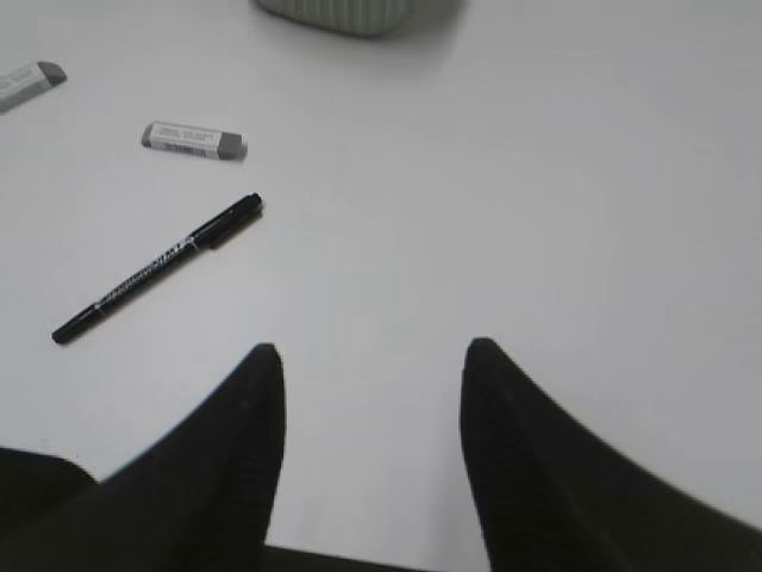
**If the camera had to face away from the eraser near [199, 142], which way would it rotate, right or left?**
right

**Is it false that the eraser sits right of the photo's centre?**
yes

